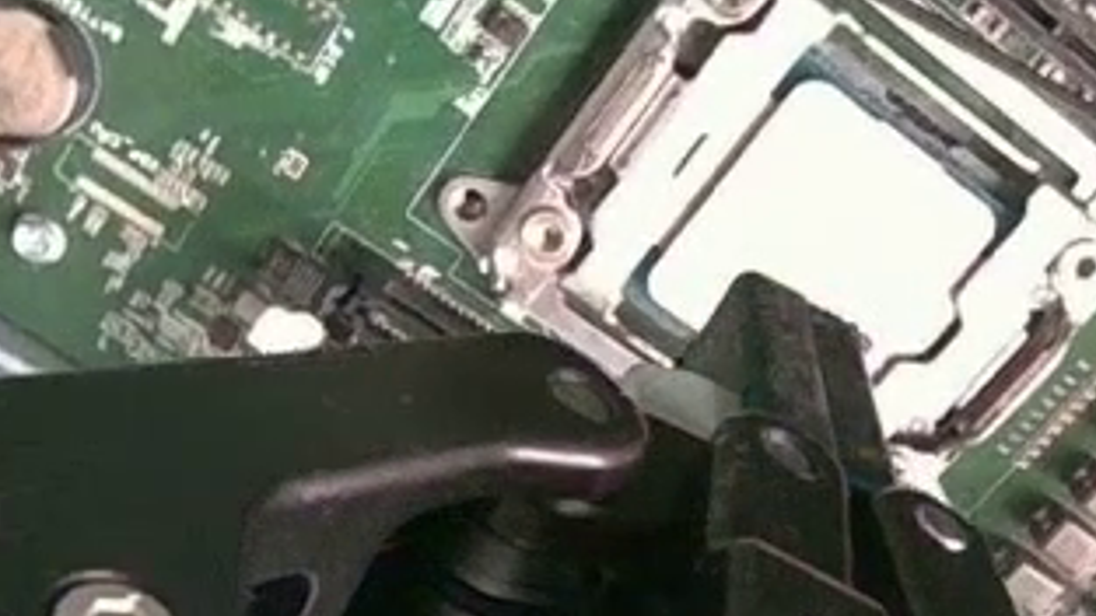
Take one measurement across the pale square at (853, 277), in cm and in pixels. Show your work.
Physical span ≈ 4.3 cm
Edges: (725, 176), (934, 341)
Span in pixels = √((934 - 725)² + (341 - 176)²) = 266 px
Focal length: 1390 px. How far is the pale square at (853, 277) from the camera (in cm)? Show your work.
Distance = focal length × physical span / span in pixels = 1390 × 4.3 / 266 = 22.5 cm
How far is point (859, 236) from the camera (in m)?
0.215
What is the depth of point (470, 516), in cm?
10.7
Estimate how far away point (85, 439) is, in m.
0.081
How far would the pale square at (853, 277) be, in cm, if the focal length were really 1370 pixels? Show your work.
Distance = focal length × physical span / span in pixels = 1370 × 4.3 / 266 = 22.1 cm
